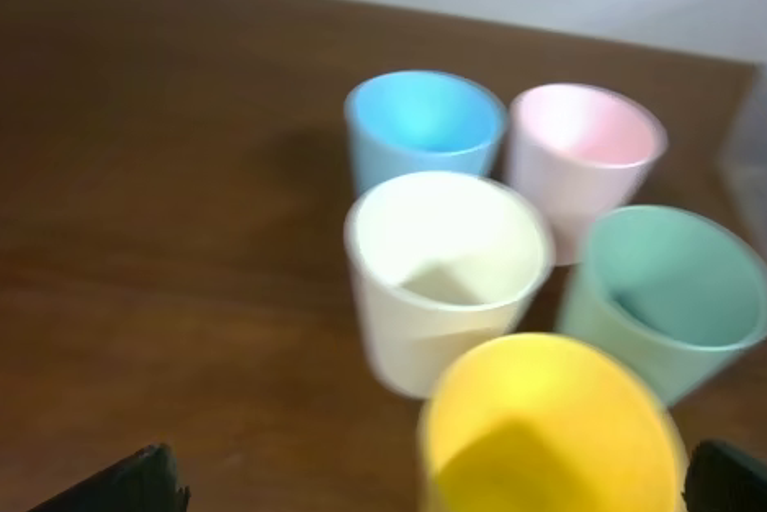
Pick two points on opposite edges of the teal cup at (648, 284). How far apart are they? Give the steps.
Real span ≈ 7.1 cm
Opposite edges: (583, 240), (745, 351)
Apparent span = sqrt((745 - 583)^2 + (351 - 240)^2) = 196 px
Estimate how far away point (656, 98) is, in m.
0.487
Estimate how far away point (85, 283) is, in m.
0.274
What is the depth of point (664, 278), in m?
0.253
